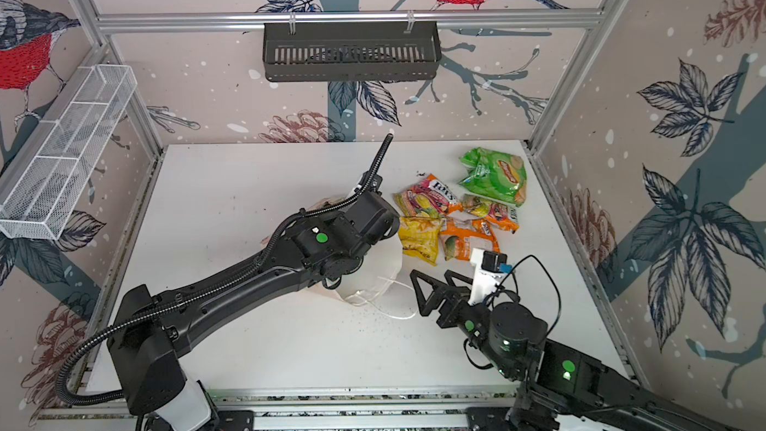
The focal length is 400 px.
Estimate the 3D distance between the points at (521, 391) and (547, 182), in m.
0.706
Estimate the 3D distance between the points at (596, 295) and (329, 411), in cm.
69.8
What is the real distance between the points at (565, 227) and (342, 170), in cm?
63.8
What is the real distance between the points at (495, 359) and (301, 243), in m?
0.341
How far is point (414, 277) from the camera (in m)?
0.693
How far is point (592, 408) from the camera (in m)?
0.515
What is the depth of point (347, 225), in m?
0.572
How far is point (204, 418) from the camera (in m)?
0.620
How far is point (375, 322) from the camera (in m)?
0.883
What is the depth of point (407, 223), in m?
0.986
